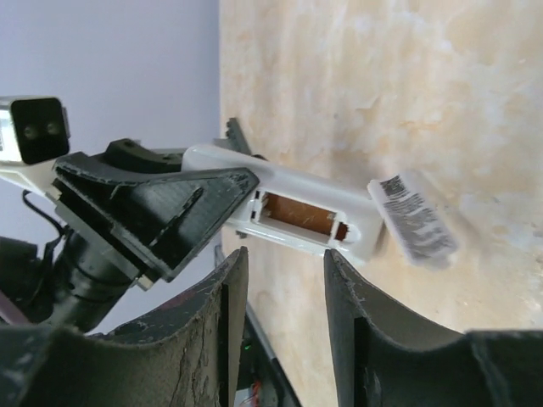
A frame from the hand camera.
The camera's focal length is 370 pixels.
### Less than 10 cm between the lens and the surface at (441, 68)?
no

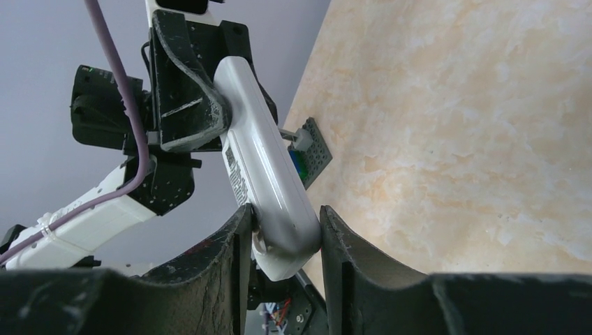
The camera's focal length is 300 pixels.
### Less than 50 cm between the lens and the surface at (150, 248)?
no

